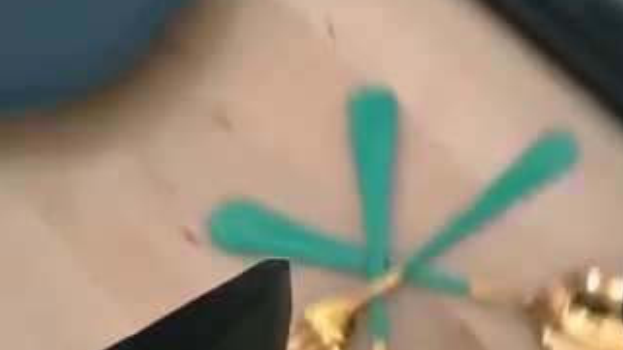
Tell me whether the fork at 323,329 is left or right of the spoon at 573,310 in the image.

Left.

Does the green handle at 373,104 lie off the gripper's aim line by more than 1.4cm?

Yep.

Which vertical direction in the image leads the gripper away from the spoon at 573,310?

Up.

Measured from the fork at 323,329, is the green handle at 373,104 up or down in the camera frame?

Up.

